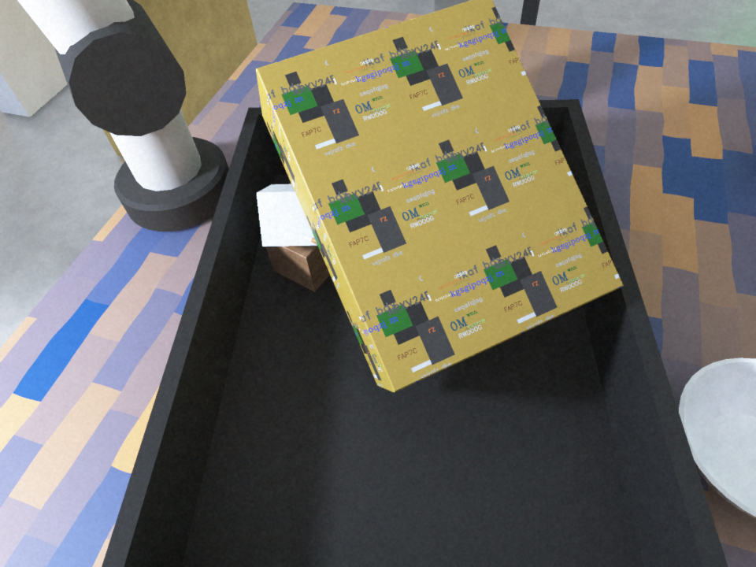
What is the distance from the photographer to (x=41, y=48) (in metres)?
1.740

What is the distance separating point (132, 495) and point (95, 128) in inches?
67.96

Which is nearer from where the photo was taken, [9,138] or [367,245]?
[367,245]

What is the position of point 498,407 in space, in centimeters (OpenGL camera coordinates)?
(8.6, -8.8, -37.6)

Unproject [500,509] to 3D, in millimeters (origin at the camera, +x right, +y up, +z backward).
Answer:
(77, -143, -334)

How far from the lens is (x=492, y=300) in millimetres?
309

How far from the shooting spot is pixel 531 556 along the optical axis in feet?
1.042

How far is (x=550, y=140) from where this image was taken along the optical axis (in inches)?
12.92

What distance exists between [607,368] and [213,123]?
0.488 meters

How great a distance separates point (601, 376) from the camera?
0.382 metres

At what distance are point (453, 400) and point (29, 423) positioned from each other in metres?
0.314

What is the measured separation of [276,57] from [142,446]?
1.793 feet

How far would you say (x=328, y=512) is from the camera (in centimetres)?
33.9

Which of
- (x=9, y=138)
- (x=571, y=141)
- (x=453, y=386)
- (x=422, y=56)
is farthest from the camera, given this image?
(x=9, y=138)

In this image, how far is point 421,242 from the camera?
0.307 metres

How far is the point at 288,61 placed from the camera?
0.309 metres

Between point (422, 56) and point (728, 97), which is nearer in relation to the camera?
point (422, 56)

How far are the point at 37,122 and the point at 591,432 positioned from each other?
1.974 metres

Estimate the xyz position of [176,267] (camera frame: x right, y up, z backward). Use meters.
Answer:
(-0.182, 0.015, -0.477)

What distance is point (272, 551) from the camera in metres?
0.327

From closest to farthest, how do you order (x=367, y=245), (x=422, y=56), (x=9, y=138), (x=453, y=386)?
1. (x=367, y=245)
2. (x=422, y=56)
3. (x=453, y=386)
4. (x=9, y=138)

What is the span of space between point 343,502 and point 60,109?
6.298ft
